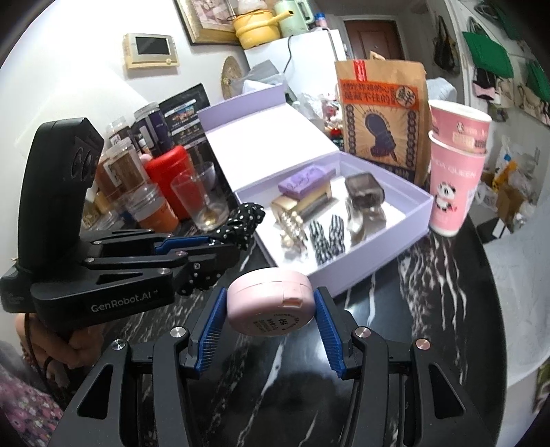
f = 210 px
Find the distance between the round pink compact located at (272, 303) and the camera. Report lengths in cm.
9.4

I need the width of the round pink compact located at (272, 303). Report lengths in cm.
4.5

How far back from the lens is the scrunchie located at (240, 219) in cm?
17.0

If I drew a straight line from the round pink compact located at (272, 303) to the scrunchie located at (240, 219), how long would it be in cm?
9.1

